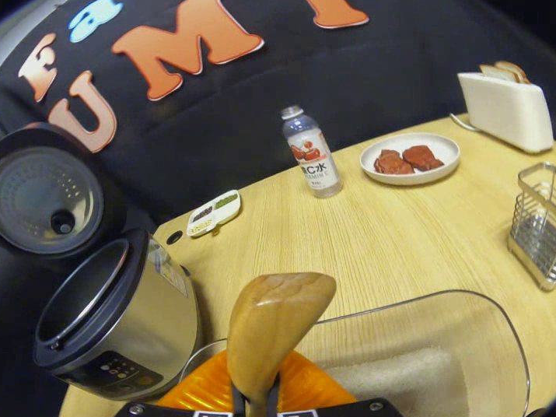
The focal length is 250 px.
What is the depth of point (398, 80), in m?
0.45
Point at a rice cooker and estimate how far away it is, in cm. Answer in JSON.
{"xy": [119, 319], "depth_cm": 17.4}
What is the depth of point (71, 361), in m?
0.15
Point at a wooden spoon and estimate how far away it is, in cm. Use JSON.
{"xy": [273, 327], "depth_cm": 8.1}
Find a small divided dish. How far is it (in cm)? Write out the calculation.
Location: (215, 212)
Edge pixels: (186, 230), (241, 198)
Apparent span = sqrt((241 - 186)^2 + (230 - 198)^2) = 64 px
True span ≈ 16.6 cm
Depth = focal length * true span / apparent span = 250 * 16.6 / 64 = 64.8 cm
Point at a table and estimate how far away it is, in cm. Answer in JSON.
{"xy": [399, 237], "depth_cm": 28.8}
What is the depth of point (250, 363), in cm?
8.5
